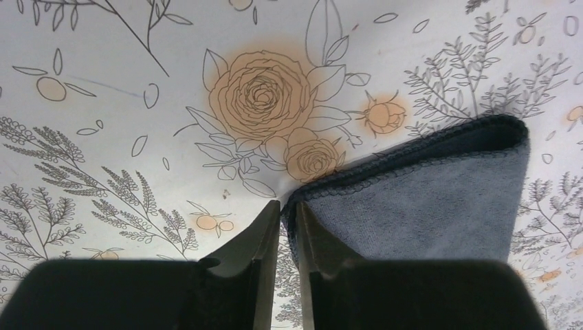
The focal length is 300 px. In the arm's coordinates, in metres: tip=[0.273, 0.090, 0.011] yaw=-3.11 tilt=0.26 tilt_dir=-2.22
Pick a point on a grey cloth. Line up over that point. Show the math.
Grey cloth: at (421, 204)
Spot straight below the gripper: (285, 194)
Gap right in the image ≈ 0.080 m
Gap up in the image ≈ -0.016 m
Image right, in the arm's axes = (cos(yaw), sin(yaw)) = (cos(-3.11), sin(-3.11)) = (-1.000, -0.032)
Image up, in the arm's axes = (-sin(yaw), cos(yaw)) = (0.032, -1.000)
Move = gap right × image right + gap up × image up = 0.080 × (-1.000, -0.032) + (-0.016) × (0.032, -1.000) = (-0.081, 0.013) m
New position = tip + move = (0.273, 0.090) + (-0.081, 0.013) = (0.192, 0.103) m
Length of the move = √((-0.081)² + 0.013²) = 0.082 m
Lined up before moving (within 0.02 m)? 0.082 ≥ 0.02, so no
